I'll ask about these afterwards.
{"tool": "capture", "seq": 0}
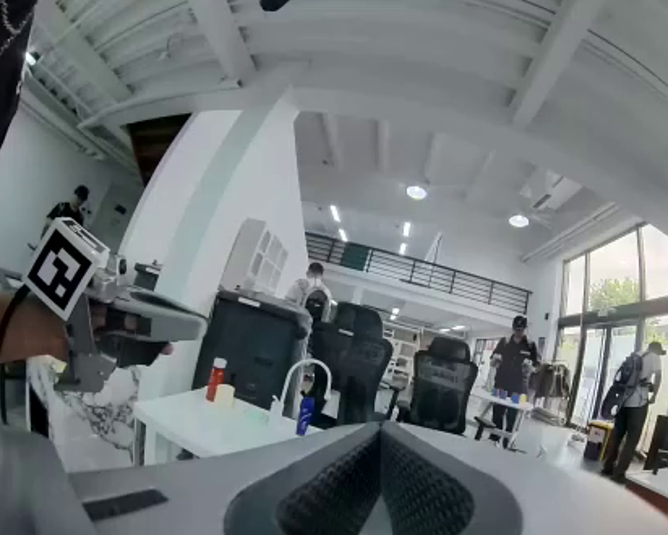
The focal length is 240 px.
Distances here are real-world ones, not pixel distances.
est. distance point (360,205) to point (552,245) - 5.3m.
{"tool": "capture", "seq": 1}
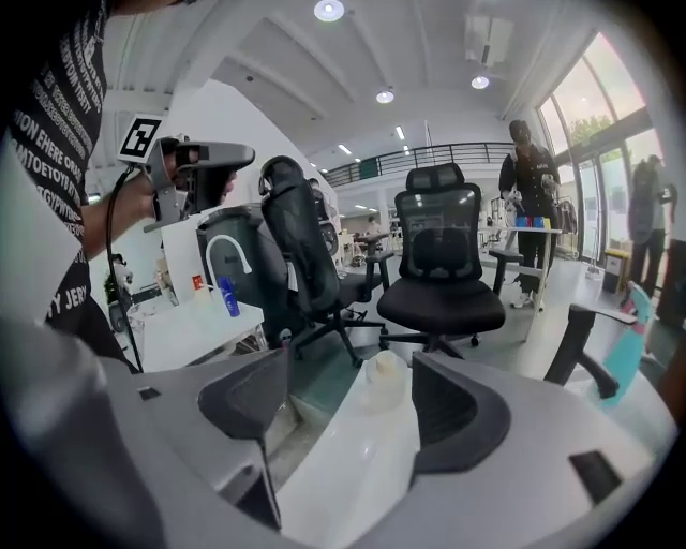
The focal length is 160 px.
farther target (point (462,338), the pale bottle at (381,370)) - Point (462,338).
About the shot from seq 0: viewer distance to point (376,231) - 7.1m.
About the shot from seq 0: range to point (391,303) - 6.9m.
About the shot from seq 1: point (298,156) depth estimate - 3.0m.
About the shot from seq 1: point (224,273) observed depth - 1.0m.
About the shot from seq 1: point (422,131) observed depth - 4.4m.
